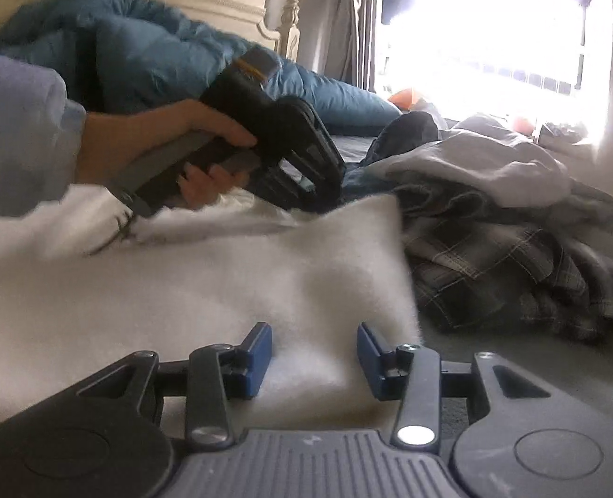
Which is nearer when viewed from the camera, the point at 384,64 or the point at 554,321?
the point at 554,321

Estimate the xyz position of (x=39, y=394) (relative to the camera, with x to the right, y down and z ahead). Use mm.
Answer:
(-114, 61, 108)

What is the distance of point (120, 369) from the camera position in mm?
78

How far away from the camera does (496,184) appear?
0.766 feet

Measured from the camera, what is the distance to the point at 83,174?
0.703ft

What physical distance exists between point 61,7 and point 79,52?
247mm

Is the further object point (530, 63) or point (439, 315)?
point (530, 63)

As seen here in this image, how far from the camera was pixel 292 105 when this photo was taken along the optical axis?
9.80 inches

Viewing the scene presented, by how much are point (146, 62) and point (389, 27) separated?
1.967 metres

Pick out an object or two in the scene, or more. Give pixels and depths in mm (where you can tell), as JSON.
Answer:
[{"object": "pale grey shirt", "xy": [484, 166], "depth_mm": 257}, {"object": "sweater", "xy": [164, 288]}, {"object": "plaid shirt", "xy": [516, 265], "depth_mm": 201}, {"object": "blue duvet", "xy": [141, 54], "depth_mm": 598}, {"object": "bright window", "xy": [493, 30]}]

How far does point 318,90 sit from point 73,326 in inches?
40.07

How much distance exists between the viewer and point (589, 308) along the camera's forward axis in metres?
0.195

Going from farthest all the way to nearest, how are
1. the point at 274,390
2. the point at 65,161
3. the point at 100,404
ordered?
1. the point at 65,161
2. the point at 274,390
3. the point at 100,404

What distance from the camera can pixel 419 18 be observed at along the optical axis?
6.286ft

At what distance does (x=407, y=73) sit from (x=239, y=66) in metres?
2.256

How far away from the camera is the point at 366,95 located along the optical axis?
46.92 inches

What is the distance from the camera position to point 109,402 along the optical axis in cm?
6.2

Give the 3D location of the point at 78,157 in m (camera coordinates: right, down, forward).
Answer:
(-0.158, -0.064, 0.200)
